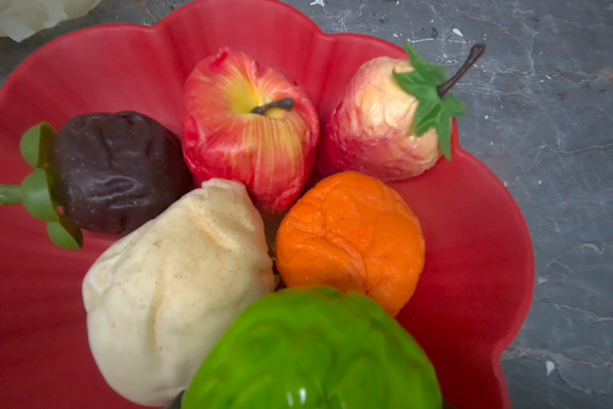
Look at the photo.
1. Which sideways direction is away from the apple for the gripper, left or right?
Right.
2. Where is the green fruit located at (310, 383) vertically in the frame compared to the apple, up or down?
Down.
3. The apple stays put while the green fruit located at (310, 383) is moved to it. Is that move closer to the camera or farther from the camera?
Farther.
